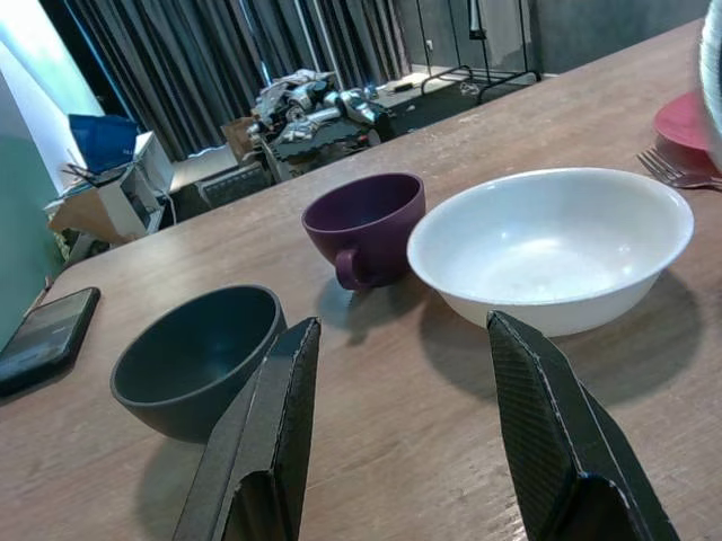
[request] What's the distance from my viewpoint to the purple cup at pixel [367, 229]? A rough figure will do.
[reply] The purple cup at pixel [367, 229] sits about 12in away.
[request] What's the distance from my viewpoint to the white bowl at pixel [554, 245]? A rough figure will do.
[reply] The white bowl at pixel [554, 245] sits about 13in away.
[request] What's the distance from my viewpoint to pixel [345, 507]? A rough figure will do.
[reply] Pixel [345, 507] sits about 8in away.
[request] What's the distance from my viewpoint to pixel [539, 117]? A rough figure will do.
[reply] Pixel [539, 117] sits about 23in away.
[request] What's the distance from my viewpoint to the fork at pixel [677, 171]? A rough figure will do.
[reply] The fork at pixel [677, 171] sits about 14in away.
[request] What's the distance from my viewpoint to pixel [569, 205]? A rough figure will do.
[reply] Pixel [569, 205] sits about 13in away.
